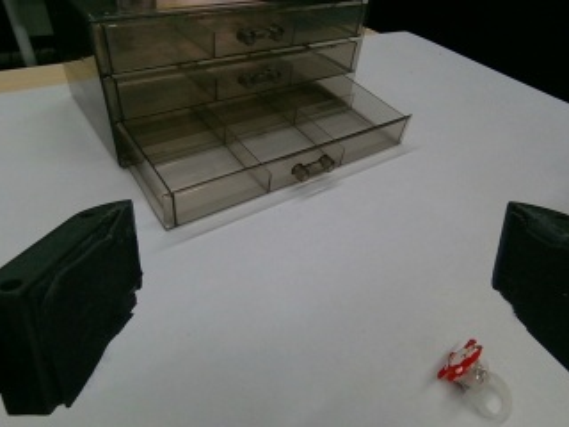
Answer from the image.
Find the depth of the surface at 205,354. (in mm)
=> roughly 189 mm
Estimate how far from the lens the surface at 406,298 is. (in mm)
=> roughly 227 mm
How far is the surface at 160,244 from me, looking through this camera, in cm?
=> roughly 23.6 cm
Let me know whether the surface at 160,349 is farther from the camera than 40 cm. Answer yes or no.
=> no
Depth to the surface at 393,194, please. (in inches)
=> roughly 11.8 in
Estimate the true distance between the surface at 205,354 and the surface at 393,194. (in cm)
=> roughly 18.6 cm
